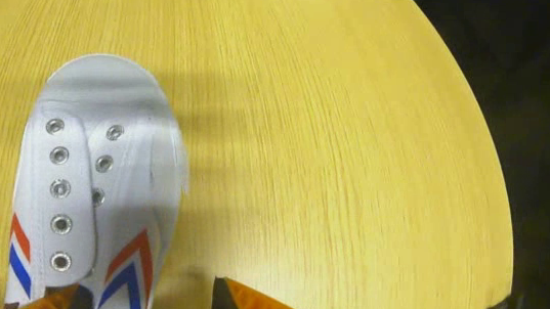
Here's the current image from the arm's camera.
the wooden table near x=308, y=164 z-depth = 0.227 meters
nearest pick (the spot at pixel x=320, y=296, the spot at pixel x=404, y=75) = the spot at pixel x=320, y=296
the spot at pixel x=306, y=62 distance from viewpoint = 0.268 meters
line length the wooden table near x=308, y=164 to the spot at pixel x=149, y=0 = 0.210 meters
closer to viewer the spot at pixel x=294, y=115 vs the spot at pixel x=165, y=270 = the spot at pixel x=165, y=270
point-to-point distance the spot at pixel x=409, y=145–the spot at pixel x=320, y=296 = 0.151 meters
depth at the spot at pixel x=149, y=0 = 0.256 meters
